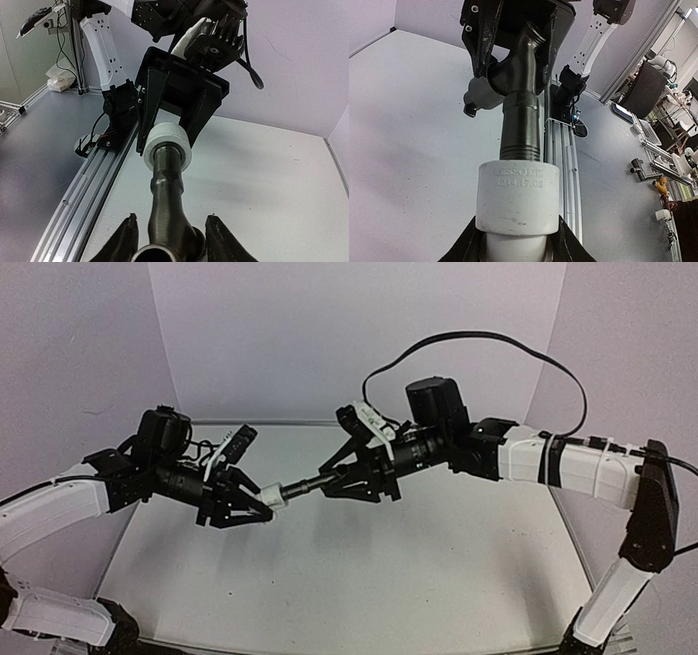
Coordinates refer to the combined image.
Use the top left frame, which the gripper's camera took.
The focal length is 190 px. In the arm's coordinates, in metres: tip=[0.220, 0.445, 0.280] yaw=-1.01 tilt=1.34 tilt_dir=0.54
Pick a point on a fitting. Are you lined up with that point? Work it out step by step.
Fitting: pixel (166, 141)
Going straight down, the gripper lands at: (174, 225)
Error right in the image ≈ -0.005 m
Error up in the image ≈ 0.065 m
Image right, in the arm's axes = (cos(yaw), sin(yaw)) = (cos(-1.01), sin(-1.01)) = (0.532, -0.847)
Image up, in the arm's axes = (-sin(yaw), cos(yaw)) = (0.847, 0.532)
Move = error right * image right + error up * image up = -0.005 * (0.532, -0.847) + 0.065 * (0.847, 0.532) = (0.052, 0.039) m
Target = tip + move = (0.220, 0.445) + (0.052, 0.039) = (0.272, 0.484) m
Distance to move = sqrt(0.052^2 + 0.039^2) = 0.065 m
Lined up (within 0.02 m)? 0.065 >= 0.02, so no
